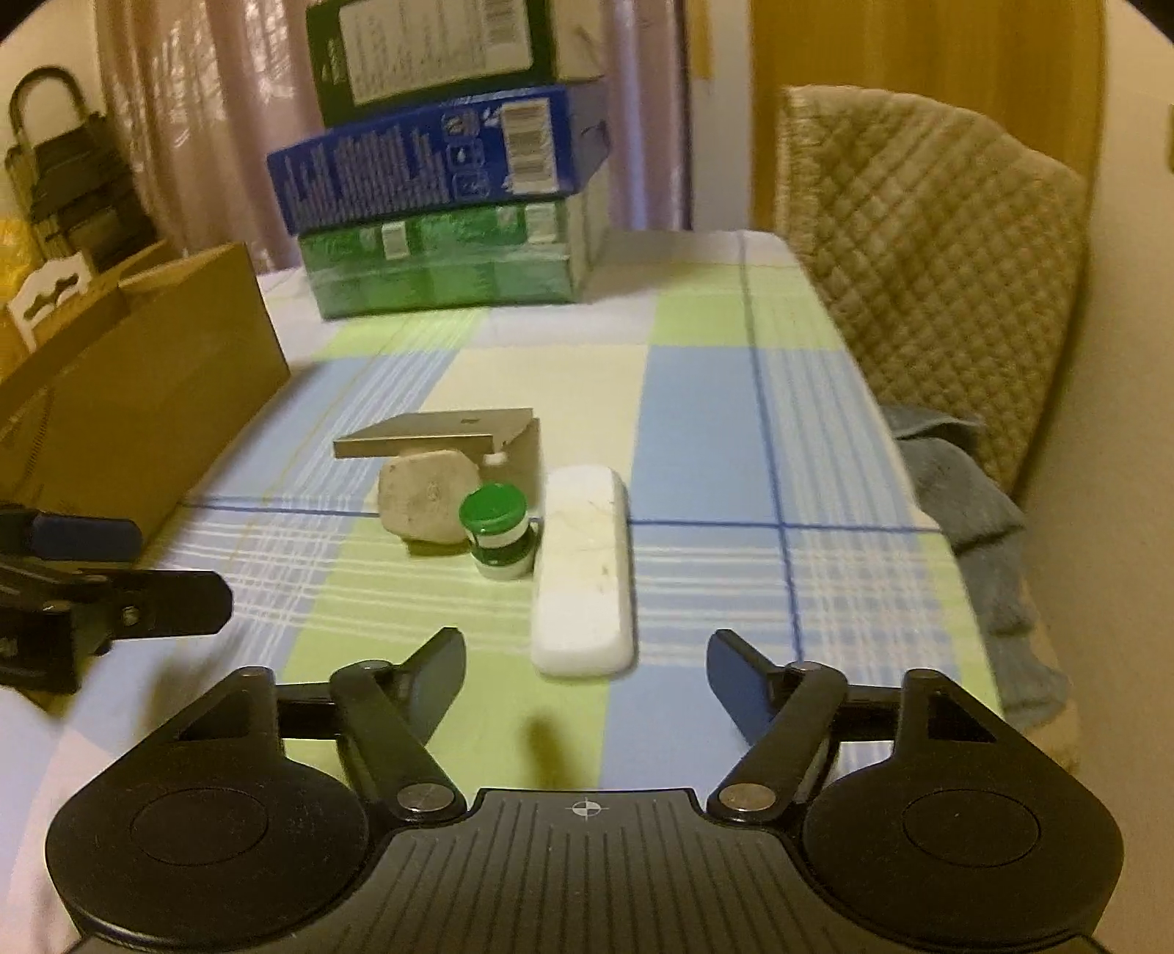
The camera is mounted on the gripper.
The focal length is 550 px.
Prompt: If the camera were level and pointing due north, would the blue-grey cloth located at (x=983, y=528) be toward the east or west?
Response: east

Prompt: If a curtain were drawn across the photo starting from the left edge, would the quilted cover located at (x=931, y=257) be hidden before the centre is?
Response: no

